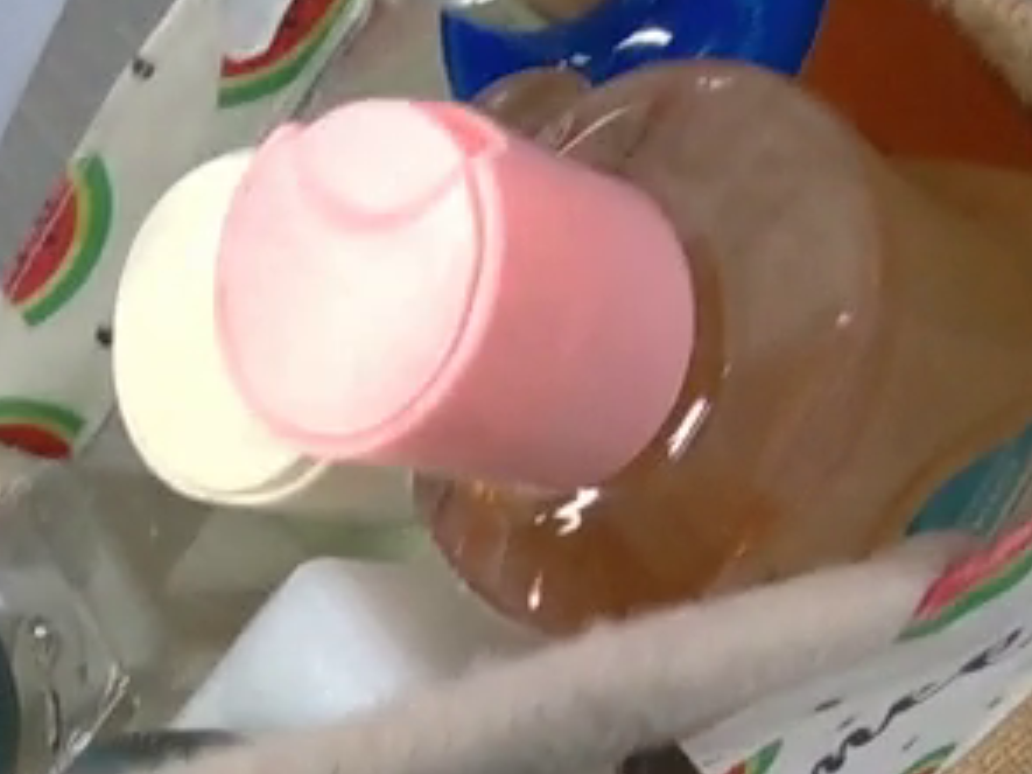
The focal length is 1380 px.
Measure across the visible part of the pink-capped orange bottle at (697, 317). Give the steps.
True size ≈ 5.0 cm
Endpoints: (658, 69), (740, 585)
Size in the image = √((740 - 658)² + (585 - 69)²) = 522 px
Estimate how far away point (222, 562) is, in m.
0.192
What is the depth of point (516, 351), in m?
0.101
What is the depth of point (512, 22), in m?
0.161
